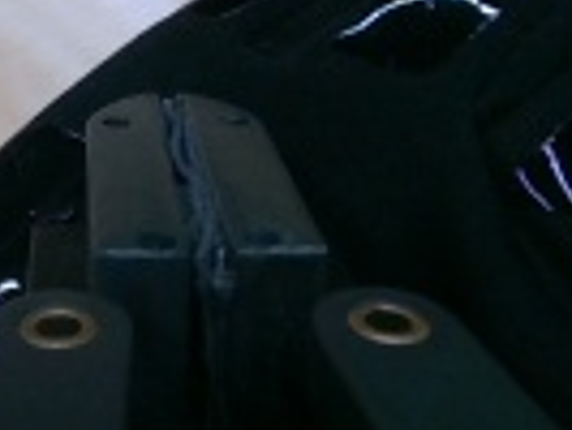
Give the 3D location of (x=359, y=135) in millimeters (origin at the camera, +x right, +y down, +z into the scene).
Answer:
(8, -9, 106)

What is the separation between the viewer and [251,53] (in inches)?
4.33

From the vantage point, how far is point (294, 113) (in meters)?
0.11

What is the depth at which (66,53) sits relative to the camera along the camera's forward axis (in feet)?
0.40

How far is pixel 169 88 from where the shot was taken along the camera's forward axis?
0.351 ft

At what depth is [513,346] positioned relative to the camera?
0.10 meters

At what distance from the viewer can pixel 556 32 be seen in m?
0.11

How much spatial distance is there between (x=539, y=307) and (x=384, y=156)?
0.83 inches

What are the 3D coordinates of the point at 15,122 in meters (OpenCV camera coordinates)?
(-0.034, -0.011, 0.115)

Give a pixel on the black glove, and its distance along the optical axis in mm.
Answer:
(556, 126), 108 mm

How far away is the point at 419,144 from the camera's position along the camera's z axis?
10.6cm

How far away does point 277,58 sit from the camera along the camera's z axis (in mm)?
110
